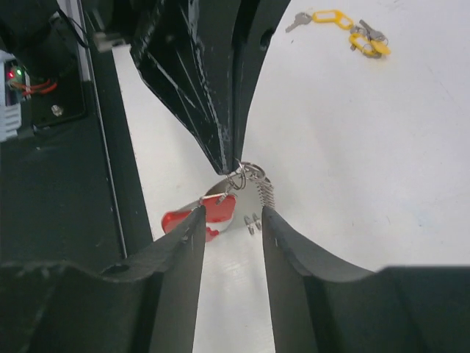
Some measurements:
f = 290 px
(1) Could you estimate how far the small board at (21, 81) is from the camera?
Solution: about 41.4 centimetres
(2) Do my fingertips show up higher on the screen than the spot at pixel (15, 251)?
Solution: yes
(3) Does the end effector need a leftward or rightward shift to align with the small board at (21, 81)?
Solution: left
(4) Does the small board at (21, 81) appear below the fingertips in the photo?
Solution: no
